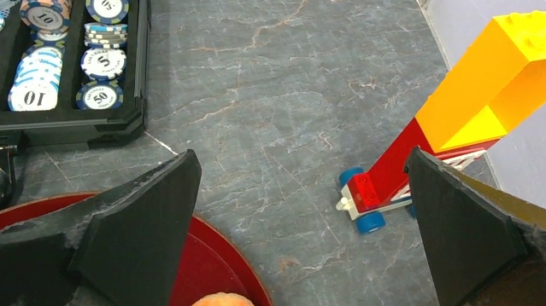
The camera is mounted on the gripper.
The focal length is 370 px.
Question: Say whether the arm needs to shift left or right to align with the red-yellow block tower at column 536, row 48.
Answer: right

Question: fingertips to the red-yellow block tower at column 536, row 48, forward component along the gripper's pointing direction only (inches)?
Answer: 2.4

